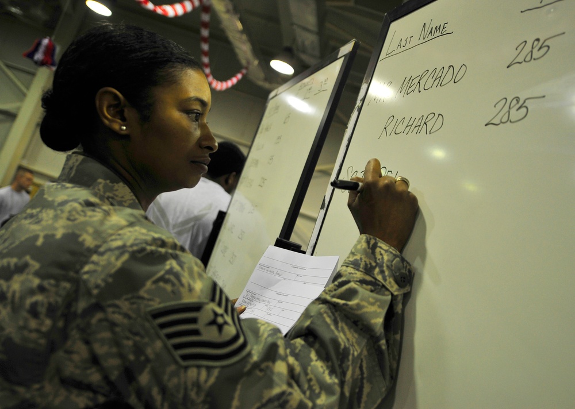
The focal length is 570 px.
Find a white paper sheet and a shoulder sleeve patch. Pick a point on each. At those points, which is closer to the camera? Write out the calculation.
White paper sheet: pixel (285, 286), depth ≈ 90.5 cm
Shoulder sleeve patch: pixel (202, 331), depth ≈ 67.2 cm
Comparison: 67.2 < 90.5
Closer to the camera: shoulder sleeve patch
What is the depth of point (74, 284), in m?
0.670
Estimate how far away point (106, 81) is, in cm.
82.6
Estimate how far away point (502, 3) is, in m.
0.780
